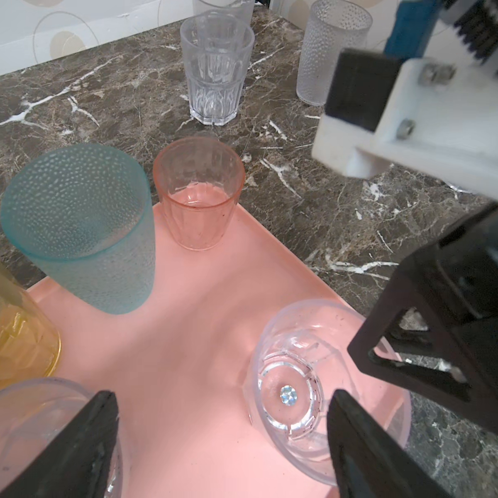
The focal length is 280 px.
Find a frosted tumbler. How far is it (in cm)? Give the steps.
Location: (89, 256)
Edge pixels: (50, 277), (137, 162)
Span in the image = √((137 − 50)² + (277 − 162)²) = 144 px
Real span ≈ 7.8 cm
Distance from the camera = focal length × real span ÷ span in the image = 280 × 7.8 ÷ 144 = 15.2 cm
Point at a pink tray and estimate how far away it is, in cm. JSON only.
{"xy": [169, 355], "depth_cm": 23.0}
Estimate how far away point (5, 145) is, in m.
0.33
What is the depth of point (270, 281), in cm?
26.9
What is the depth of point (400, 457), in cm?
6.6
